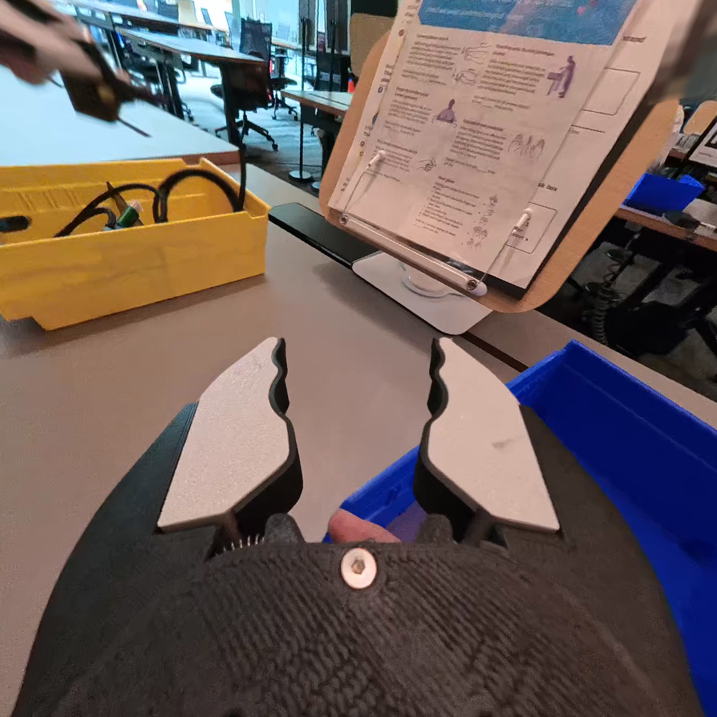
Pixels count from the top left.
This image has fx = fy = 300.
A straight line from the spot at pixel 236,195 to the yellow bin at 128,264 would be 17.5 centimetres long.
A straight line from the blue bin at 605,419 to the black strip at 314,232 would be 54.4 centimetres long.
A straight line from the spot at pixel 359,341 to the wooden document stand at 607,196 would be 29.4 centimetres long.
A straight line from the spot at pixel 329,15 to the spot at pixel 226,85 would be 118.8 centimetres long.
